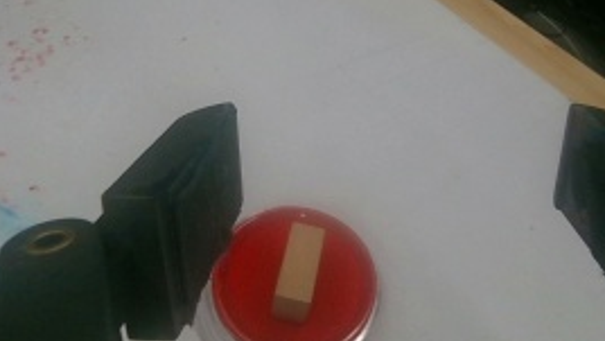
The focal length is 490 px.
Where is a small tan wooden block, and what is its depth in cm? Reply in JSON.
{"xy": [305, 235], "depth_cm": 21.3}
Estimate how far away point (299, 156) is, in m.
0.293
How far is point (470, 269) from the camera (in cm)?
26.4
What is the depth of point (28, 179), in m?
0.244
